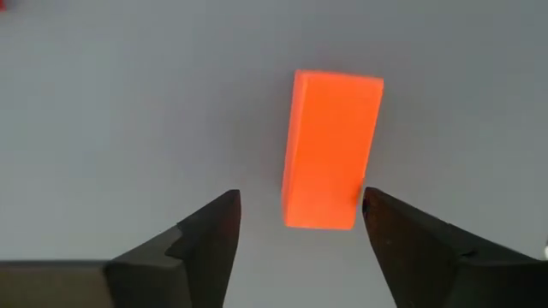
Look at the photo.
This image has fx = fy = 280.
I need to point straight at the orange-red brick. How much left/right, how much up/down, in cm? 1.3 cm to the right, 1.9 cm up.
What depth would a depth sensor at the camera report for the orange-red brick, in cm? 11.2 cm.
